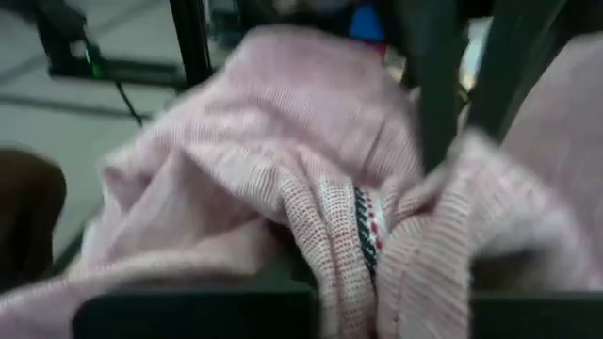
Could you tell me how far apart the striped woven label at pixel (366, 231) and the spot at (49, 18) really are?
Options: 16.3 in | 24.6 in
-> 24.6 in
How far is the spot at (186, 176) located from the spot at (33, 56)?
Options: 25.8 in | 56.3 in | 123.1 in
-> 123.1 in
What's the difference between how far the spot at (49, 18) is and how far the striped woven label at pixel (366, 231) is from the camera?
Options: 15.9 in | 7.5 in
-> 15.9 in
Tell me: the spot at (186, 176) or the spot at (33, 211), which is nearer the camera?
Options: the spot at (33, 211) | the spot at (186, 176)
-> the spot at (186, 176)
